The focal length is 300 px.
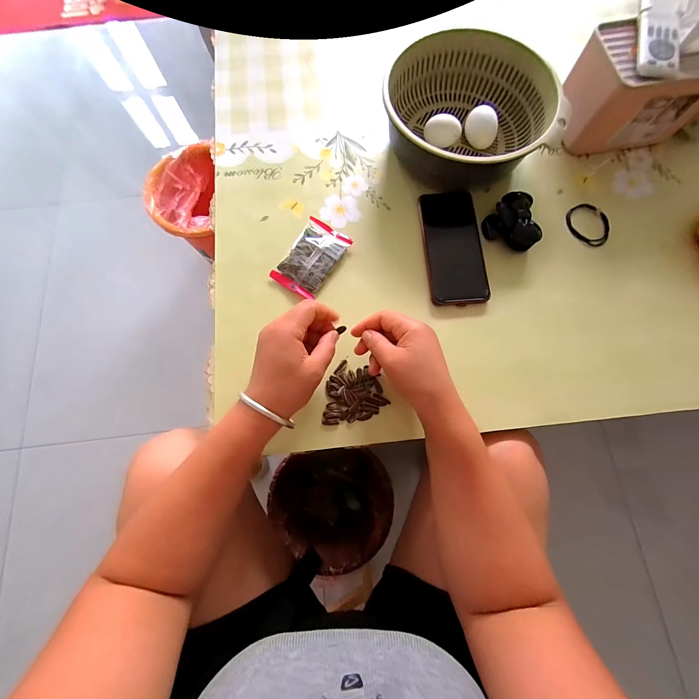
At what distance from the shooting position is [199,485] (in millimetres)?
270

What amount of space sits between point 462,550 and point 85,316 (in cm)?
127.7

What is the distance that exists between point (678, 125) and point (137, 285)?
1.521m

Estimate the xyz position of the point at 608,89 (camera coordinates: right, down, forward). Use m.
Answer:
(0.327, -0.329, 0.382)

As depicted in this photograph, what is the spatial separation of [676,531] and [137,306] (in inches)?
89.34

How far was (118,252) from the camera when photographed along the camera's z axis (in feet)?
3.894

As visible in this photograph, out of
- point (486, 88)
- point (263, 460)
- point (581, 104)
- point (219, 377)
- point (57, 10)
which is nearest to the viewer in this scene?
point (219, 377)

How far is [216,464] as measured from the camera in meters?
0.273

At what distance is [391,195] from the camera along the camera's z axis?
43.9cm

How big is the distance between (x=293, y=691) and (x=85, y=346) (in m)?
1.184

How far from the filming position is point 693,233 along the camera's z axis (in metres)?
0.412

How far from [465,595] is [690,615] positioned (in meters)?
1.779

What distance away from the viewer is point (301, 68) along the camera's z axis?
0.504m

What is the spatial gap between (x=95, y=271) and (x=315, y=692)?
134.4 centimetres

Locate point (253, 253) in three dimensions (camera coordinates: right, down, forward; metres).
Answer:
(-0.131, -0.131, 0.413)

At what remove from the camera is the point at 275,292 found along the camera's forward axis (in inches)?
15.88

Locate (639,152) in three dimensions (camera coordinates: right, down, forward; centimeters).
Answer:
(43.7, -29.6, 45.5)

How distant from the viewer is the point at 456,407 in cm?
28.2

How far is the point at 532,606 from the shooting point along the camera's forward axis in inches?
10.39

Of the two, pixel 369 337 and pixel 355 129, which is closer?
pixel 369 337

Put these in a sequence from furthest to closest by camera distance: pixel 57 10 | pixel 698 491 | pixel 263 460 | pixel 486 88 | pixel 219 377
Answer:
pixel 57 10 > pixel 698 491 > pixel 263 460 > pixel 486 88 > pixel 219 377

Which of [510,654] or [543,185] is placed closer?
[510,654]

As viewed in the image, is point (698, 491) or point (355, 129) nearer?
point (355, 129)
